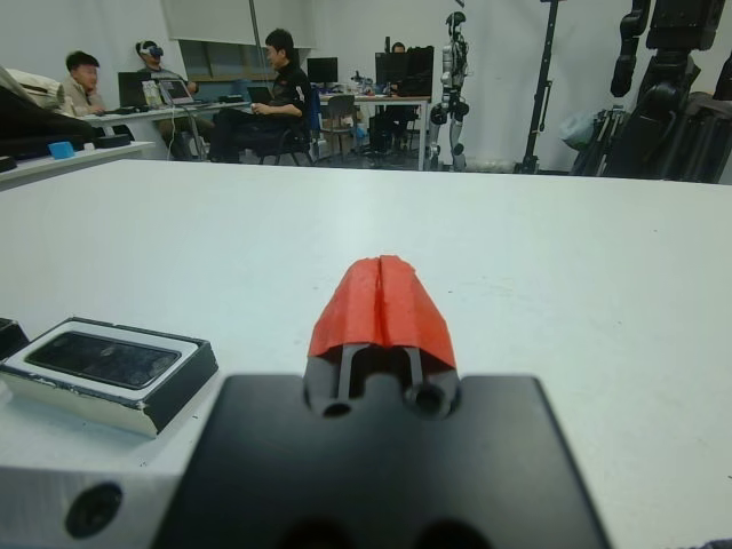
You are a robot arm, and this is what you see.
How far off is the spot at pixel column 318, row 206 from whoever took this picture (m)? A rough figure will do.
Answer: Roughly 0.45 metres from the viewpoint.
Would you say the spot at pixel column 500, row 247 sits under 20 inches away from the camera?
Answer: yes
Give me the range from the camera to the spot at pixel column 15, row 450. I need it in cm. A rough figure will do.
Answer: Close to 15 centimetres.
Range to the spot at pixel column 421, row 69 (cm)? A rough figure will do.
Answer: The spot at pixel column 421, row 69 sits about 253 centimetres away.
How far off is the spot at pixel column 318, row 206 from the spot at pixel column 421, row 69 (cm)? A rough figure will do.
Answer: roughly 264 centimetres
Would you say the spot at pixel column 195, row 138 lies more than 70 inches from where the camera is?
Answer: yes
